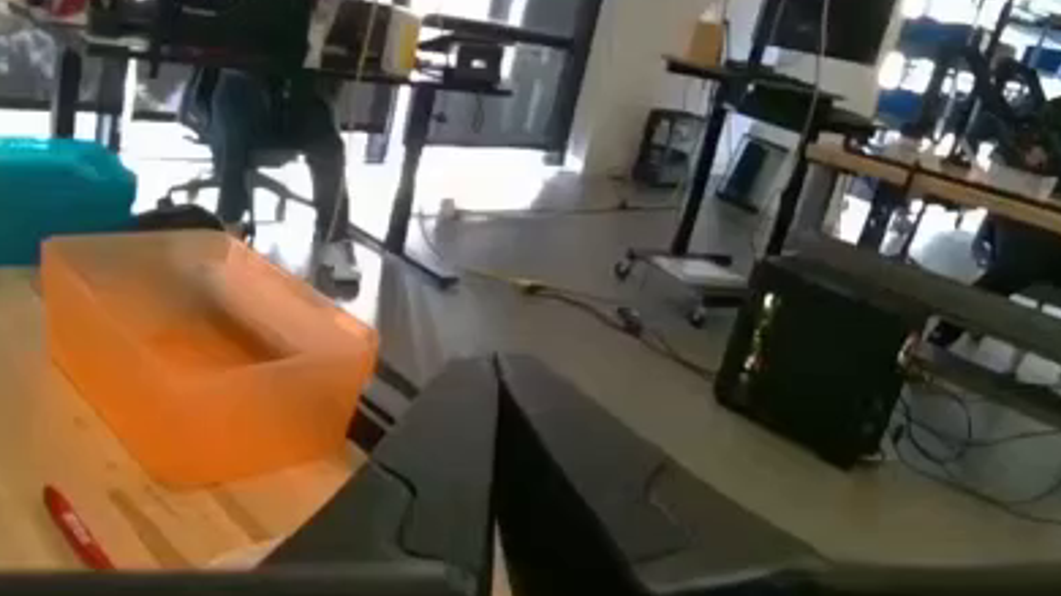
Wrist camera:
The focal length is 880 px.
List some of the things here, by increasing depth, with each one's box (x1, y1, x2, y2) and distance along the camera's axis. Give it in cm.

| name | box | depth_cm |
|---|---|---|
| red pen | [44, 484, 114, 572] | 38.5 |
| orange plastic bin | [41, 231, 378, 487] | 55.6 |
| black speaker box | [715, 256, 922, 468] | 264.8 |
| standing desk | [54, 33, 511, 288] | 313.4 |
| standing desk | [615, 54, 876, 299] | 339.9 |
| office chair | [163, 68, 302, 223] | 351.7 |

